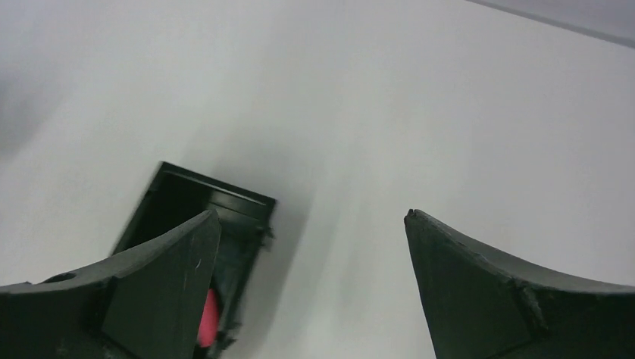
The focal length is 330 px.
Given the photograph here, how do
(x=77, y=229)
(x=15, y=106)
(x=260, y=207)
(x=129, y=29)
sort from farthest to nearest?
1. (x=129, y=29)
2. (x=15, y=106)
3. (x=77, y=229)
4. (x=260, y=207)

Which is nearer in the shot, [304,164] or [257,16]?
[304,164]

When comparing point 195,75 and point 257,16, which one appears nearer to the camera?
point 195,75

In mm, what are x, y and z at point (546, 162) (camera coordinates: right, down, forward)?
(299, -22, 425)

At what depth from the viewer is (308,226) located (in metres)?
0.38

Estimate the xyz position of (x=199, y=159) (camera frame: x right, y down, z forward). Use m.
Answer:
(-0.144, -0.025, 0.400)

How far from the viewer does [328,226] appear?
0.38 metres

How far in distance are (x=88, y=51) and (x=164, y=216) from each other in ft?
0.97

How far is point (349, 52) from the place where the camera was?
0.46m

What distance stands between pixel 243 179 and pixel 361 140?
15.7cm

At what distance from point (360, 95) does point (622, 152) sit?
357mm

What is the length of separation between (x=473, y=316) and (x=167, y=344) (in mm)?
88

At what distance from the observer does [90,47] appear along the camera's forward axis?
0.45 metres

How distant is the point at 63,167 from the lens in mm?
383

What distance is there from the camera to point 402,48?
1.542 feet

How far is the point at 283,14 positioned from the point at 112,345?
49.2 cm

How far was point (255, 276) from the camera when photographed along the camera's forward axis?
1.181 feet

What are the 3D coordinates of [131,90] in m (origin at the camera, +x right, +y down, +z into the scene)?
(-0.244, -0.117, 0.425)

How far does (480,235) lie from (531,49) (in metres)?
0.30

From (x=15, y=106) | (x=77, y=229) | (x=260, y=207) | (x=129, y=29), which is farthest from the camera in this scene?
(x=129, y=29)

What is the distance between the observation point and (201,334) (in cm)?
30.0

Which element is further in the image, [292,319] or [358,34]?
[358,34]

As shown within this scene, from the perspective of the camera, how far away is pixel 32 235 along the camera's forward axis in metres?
0.36
